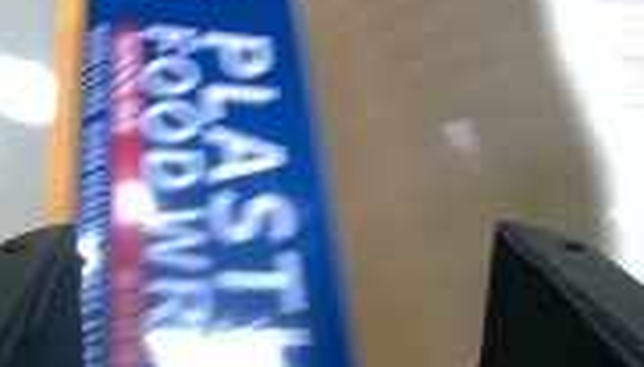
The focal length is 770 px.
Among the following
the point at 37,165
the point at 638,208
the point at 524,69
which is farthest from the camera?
the point at 37,165

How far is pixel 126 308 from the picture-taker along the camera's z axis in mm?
110

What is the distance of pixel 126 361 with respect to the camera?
0.342ft

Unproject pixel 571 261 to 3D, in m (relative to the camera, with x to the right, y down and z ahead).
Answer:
(0.029, 0.009, 0.096)

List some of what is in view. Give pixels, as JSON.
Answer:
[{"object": "plastic wrap box", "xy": [222, 272]}]

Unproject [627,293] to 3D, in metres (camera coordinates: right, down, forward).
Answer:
(0.033, 0.012, 0.089)

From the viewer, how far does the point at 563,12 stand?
146 mm

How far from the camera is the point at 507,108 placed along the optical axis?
15.9 centimetres

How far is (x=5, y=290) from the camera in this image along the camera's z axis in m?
0.079

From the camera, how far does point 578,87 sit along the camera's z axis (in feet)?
0.463

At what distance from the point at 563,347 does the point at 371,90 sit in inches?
5.31

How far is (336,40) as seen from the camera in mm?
240

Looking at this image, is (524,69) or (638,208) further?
(524,69)

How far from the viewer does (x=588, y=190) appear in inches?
5.42

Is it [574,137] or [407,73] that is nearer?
[574,137]

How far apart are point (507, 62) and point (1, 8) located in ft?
0.538

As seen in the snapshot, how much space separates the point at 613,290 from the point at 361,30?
0.147m
